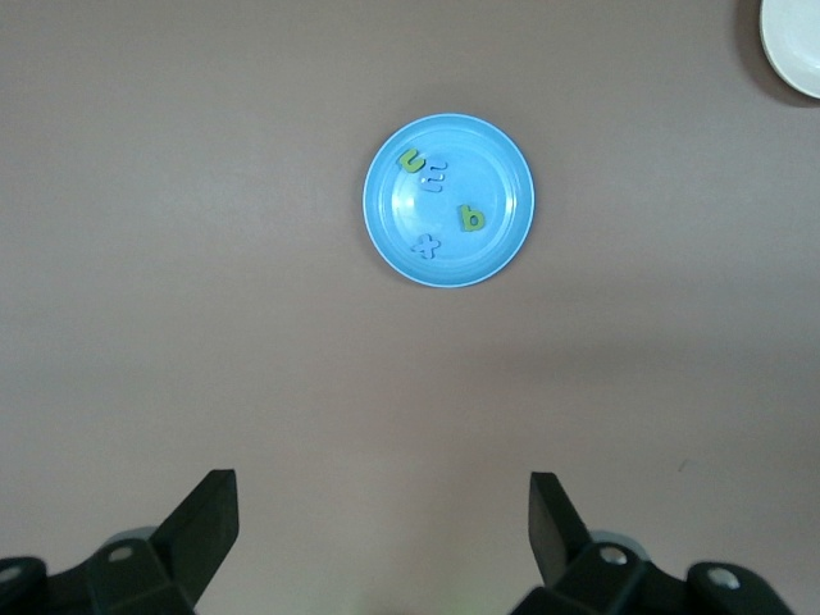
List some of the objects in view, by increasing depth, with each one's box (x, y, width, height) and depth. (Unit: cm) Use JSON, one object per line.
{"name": "green plastic letter", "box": [398, 149, 27, 24], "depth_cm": 58.9}
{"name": "green plastic letter", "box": [460, 205, 26, 27], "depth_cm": 59.9}
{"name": "blue plate", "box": [364, 114, 170, 173], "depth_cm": 59.9}

